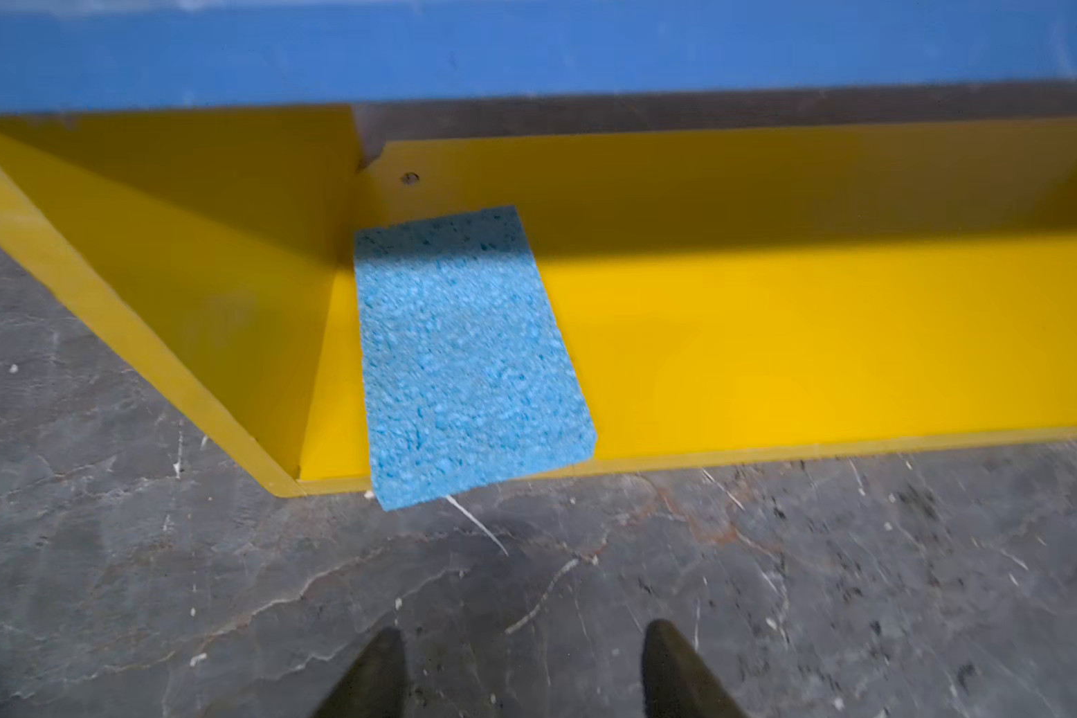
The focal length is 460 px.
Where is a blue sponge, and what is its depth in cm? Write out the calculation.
Location: (477, 408)
Opposite edges: (362, 373), (556, 325)
Apparent span = sqrt((556 - 362)^2 + (373 - 325)^2) = 200 px
Real span ≈ 7.5 cm
Distance from the camera = focal length * real span / apparent span = 460 * 7.5 / 200 = 17.2 cm
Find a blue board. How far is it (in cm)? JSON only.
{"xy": [1, 56], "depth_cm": 5.9}
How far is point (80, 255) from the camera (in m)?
0.083
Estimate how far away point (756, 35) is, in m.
0.065
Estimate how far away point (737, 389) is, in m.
0.187
